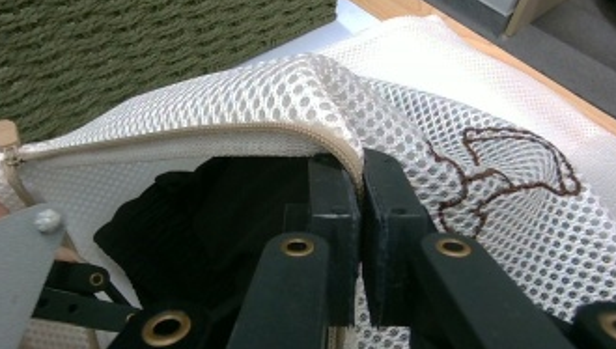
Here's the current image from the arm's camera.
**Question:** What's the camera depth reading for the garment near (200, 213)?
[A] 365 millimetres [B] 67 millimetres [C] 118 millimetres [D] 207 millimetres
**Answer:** D

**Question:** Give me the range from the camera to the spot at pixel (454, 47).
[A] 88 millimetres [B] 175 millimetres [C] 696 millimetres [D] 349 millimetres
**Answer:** D

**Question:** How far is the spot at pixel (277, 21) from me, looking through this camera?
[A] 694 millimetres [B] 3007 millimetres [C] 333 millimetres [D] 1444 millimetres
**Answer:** C

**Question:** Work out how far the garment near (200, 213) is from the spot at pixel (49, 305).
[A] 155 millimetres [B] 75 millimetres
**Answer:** B

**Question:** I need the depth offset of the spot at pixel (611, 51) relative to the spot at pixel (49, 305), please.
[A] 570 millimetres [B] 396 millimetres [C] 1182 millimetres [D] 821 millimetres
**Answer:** C

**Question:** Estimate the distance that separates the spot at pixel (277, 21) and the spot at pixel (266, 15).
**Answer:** 15 millimetres

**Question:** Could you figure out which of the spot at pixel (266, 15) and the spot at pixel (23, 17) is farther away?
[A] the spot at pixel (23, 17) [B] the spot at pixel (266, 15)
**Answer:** B

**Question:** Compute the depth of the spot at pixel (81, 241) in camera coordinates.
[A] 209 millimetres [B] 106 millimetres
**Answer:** A

